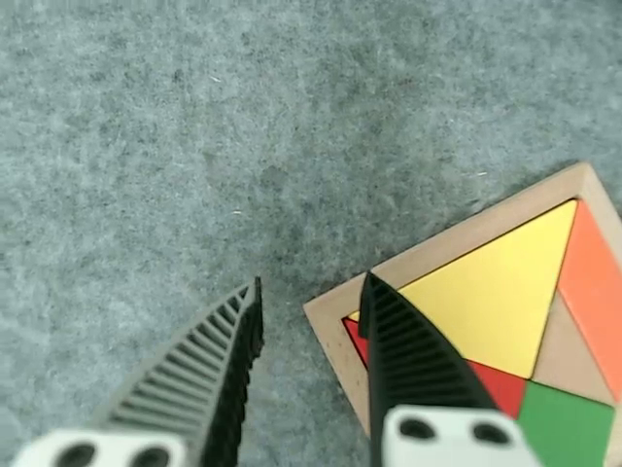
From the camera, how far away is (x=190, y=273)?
14.3 cm

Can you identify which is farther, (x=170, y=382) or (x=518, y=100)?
(x=518, y=100)

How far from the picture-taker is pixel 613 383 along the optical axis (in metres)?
0.15

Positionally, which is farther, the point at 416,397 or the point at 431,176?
the point at 431,176

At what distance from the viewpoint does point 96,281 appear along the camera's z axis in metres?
0.14

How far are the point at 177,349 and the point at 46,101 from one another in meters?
0.10

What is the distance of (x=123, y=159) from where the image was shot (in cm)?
14.5

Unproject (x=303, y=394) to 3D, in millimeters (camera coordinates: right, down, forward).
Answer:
(1, 54, 146)

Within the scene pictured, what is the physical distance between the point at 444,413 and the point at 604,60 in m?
0.15

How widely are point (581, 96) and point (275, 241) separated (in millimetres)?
121

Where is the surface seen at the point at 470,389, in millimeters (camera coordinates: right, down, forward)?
(31, 30, 82)

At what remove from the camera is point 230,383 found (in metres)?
0.09

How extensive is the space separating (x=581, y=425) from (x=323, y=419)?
0.09m

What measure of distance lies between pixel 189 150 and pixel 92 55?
4.5 centimetres

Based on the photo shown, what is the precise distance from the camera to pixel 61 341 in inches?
5.47

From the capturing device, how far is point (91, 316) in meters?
0.14

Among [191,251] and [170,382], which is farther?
[191,251]

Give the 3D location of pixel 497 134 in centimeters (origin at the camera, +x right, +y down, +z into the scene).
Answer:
(6.9, -3.3, 15.6)

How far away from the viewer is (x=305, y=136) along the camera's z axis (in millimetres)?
151

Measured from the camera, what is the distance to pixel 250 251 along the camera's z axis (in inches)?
5.73

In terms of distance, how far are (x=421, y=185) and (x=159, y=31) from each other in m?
0.10
